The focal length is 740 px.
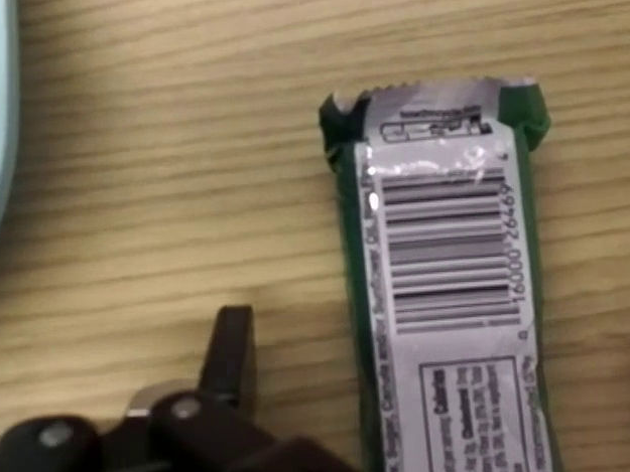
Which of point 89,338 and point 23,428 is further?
point 89,338

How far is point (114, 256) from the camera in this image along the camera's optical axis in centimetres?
17.1

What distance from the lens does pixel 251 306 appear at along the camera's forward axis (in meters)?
0.15

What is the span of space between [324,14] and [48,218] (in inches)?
3.20

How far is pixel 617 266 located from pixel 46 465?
131mm

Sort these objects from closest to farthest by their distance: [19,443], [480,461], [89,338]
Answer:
[19,443], [480,461], [89,338]

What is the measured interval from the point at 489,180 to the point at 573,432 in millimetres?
63

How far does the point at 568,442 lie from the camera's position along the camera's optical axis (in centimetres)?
16.6

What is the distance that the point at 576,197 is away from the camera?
17.2cm

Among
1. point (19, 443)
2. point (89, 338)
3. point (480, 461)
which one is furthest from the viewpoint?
point (89, 338)

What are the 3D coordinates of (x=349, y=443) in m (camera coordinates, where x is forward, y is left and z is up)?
(0.166, -0.008, -0.047)

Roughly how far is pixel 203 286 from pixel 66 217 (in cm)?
3.6

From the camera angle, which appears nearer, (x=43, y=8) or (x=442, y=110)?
(x=442, y=110)

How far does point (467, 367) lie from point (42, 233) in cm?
10.1

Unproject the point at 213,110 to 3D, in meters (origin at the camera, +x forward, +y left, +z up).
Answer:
(0.175, 0.024, 0.030)

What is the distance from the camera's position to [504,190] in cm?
14.9

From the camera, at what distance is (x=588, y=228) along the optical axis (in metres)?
0.17

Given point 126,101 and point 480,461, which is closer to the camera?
point 480,461

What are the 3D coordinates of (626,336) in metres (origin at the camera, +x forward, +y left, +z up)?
(0.169, -0.072, -0.023)

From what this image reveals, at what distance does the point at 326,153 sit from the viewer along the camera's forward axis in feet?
0.52

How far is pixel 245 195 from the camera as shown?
0.567 ft

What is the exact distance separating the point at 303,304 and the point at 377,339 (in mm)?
27

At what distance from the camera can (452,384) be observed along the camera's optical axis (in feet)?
0.47
